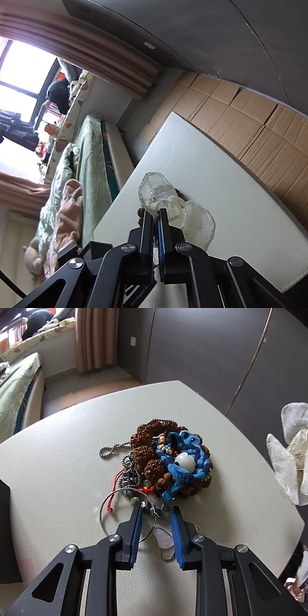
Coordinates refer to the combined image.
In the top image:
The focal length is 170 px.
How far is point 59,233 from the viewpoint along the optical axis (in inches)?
23.15

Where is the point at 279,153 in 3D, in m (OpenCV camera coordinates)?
(0.471, -0.016, 0.507)

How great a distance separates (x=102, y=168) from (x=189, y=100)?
71.2 cm

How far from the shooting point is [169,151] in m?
0.318

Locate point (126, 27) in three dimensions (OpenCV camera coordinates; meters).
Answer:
(-0.189, -0.912, 0.944)

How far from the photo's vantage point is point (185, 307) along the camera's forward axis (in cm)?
15.5

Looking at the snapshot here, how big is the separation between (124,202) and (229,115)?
67.1 cm

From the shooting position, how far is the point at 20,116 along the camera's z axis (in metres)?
1.891

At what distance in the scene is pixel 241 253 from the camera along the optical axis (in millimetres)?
142

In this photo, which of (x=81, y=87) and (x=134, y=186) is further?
(x=81, y=87)

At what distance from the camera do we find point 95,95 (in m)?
1.623

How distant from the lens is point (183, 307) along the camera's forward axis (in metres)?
0.158

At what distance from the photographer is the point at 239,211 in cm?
16.6

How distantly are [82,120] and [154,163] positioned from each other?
1.609 m

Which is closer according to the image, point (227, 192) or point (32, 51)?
point (227, 192)

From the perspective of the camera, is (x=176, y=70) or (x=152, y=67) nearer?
(x=176, y=70)

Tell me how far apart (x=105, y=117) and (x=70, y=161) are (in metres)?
0.868
